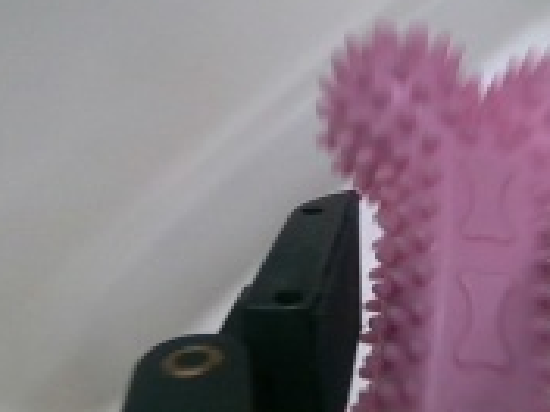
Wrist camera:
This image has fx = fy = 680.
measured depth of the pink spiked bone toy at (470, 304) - 8 centimeters
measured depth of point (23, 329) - 23 centimeters
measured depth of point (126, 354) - 24 centimeters
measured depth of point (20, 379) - 22 centimeters
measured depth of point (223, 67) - 22 centimeters
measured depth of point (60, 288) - 24 centimeters
